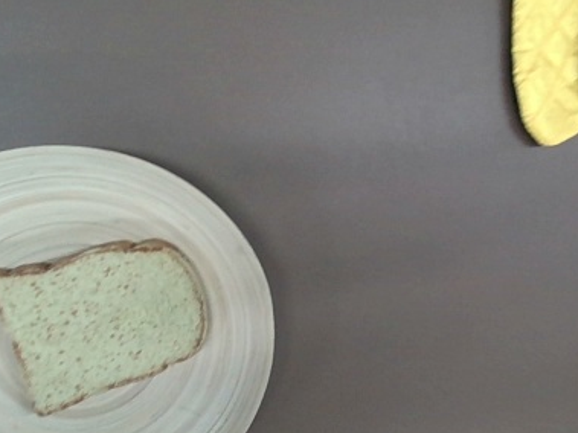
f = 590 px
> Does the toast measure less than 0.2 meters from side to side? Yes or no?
Yes.
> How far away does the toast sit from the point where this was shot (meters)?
Roughly 0.453 meters.
